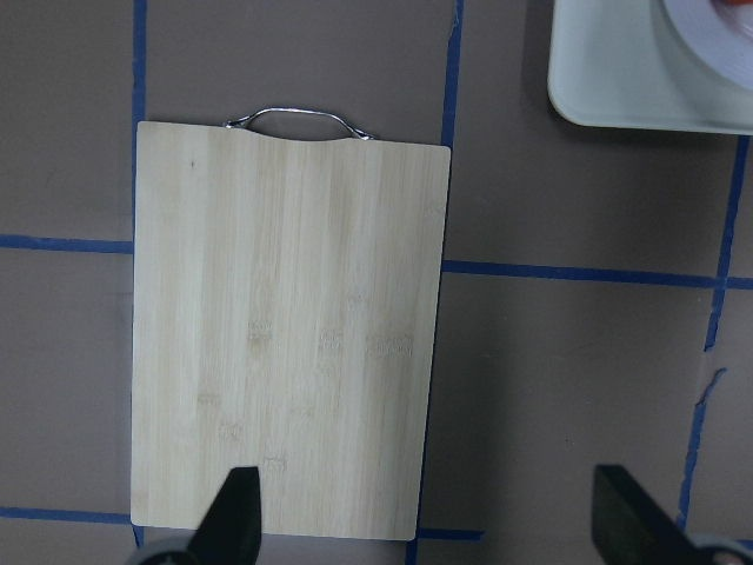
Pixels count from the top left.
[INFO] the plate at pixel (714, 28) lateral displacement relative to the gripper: Right 24.5 centimeters.
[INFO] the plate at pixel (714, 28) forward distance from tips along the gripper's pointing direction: 29.0 centimeters.
